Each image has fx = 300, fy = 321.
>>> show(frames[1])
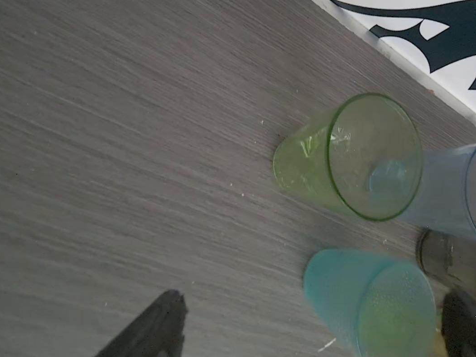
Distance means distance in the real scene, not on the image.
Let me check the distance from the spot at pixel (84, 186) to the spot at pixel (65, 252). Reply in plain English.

My estimate is 4.8 cm.

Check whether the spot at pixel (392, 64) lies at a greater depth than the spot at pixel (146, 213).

yes

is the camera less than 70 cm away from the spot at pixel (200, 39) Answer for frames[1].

yes

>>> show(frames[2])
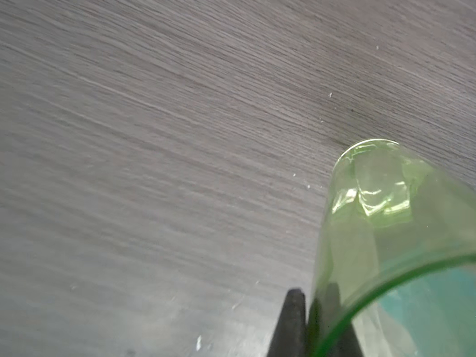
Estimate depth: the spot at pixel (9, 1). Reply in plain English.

Its depth is about 24.5 cm.

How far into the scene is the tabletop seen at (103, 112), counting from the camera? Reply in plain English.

Depth: 25.2 cm.

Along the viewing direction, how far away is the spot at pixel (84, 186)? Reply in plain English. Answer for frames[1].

Its depth is about 28.7 cm.

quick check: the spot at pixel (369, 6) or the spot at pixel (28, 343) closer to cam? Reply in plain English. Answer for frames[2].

The spot at pixel (369, 6) is closer to the camera.

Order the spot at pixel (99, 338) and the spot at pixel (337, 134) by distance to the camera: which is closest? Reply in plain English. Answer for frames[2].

The spot at pixel (337, 134).

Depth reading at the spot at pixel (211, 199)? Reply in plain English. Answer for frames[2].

Looks like 25.5 cm.

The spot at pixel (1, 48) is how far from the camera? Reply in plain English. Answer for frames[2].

25.0 cm or so.

